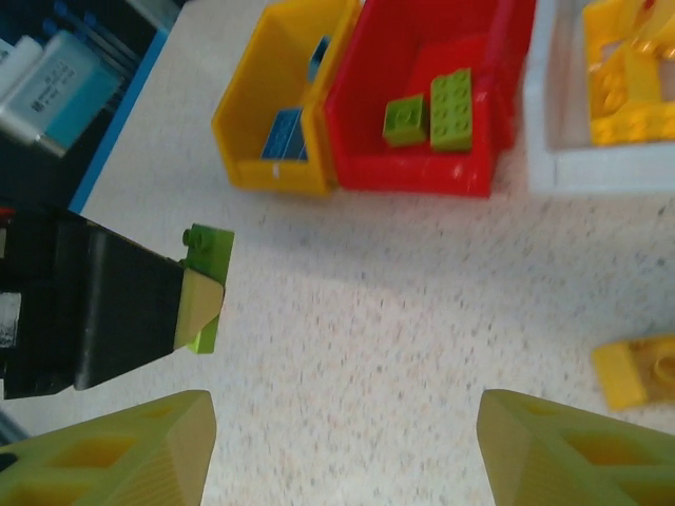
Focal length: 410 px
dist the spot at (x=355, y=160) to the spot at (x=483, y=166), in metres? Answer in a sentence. As the crow flies, the spot at (x=355, y=160) to the spot at (x=483, y=166) is 0.097 m.
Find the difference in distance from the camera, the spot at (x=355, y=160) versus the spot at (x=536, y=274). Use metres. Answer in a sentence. Depth-wise, the spot at (x=355, y=160) exceeds the spot at (x=536, y=274) by 0.053 m.
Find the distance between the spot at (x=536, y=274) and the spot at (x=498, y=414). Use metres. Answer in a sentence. The 3D distance between the spot at (x=536, y=274) and the spot at (x=498, y=414) comes to 0.203 m.
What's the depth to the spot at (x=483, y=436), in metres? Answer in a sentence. From the viewpoint of this photo, the spot at (x=483, y=436) is 0.090 m away.
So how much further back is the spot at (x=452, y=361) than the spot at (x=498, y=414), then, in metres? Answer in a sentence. Compared with the spot at (x=498, y=414), the spot at (x=452, y=361) is farther from the lens by 0.186 m.
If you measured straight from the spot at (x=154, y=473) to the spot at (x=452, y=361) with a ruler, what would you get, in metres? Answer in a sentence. A straight line from the spot at (x=154, y=473) to the spot at (x=452, y=361) would be 0.230 m long.
